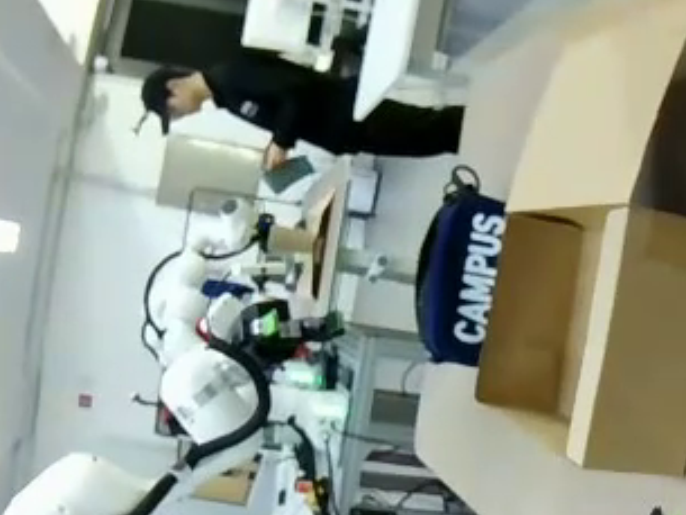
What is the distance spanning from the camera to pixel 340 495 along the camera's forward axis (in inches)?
96.55

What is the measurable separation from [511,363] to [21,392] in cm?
544.9

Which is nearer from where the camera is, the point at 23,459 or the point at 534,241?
the point at 534,241

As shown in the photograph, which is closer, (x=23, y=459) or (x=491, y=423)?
(x=491, y=423)

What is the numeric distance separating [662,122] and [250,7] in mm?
4674

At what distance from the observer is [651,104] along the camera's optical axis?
1.761ft

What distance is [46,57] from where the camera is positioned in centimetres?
495.7

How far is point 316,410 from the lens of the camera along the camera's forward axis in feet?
8.345

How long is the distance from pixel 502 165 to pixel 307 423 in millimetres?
1751

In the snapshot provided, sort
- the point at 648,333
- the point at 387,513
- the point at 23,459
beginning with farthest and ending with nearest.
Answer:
the point at 23,459, the point at 387,513, the point at 648,333

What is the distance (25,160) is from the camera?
194.91 inches

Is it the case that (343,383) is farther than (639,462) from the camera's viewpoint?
Yes

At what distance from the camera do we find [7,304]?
4989mm

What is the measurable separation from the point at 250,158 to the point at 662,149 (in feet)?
18.481

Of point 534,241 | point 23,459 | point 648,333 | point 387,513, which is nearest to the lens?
point 648,333

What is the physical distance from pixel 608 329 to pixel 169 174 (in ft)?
19.129

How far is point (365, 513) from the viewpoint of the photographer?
254.8cm

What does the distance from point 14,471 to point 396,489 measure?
3715 mm

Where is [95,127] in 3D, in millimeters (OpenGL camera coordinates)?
(-1925, 1019, -6101)

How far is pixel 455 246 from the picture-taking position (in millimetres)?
945

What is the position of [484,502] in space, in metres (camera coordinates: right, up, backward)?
(0.164, -0.287, -0.917)

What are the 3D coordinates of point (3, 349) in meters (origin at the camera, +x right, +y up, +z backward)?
(-2.212, -0.573, -4.969)

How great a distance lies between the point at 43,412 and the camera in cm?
585.3
